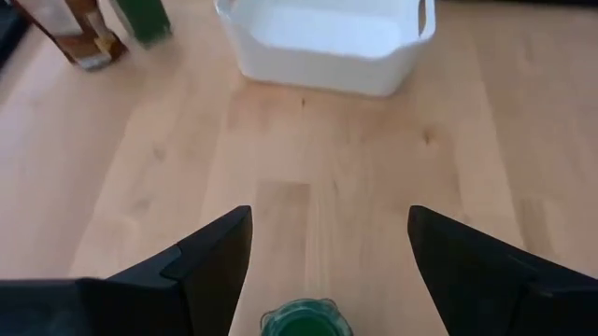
need to line up on the green-lidded jar seen at x=310, y=316, how much each way
In inches, please. Answer: left: 0.2 inches, then down: 2.0 inches
